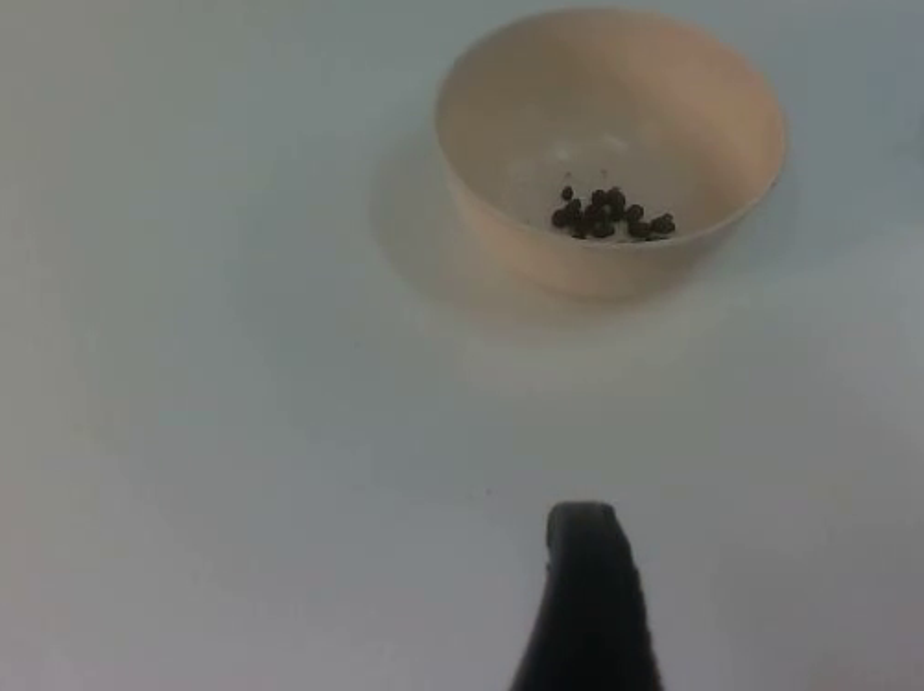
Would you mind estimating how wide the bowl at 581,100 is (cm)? about 13.9 centimetres
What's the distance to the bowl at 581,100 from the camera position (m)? about 0.538 metres
